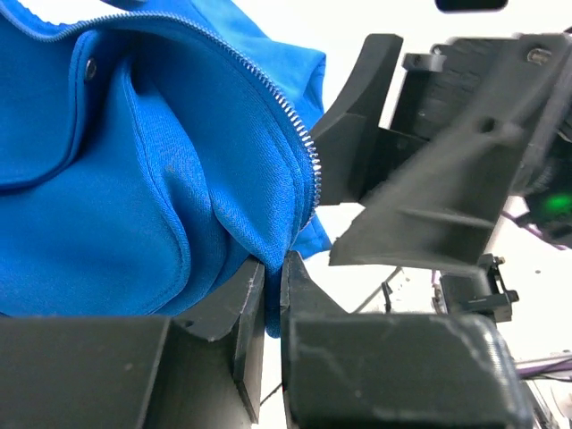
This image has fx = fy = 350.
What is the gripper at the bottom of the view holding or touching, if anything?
Blue fabric

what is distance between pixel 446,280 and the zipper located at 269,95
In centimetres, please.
40.8

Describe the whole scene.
A dark gripper in the foreground has blue fabric with a zipper-like edge between its fingers. More blue fabric spreads across the left side, and another black mechanical device, partly blurred, is at the right. The background is a bright white surface with some dark equipment and cables near the right edge.

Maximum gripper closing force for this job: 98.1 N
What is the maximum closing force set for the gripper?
The maximum closing force is 98.1 N.

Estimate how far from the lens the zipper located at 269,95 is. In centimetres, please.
13.9

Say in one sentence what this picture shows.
A close-up view from a gripper shows its dark fingers pinching blue cloth over a white surface, with other black robotic hardware nearby.

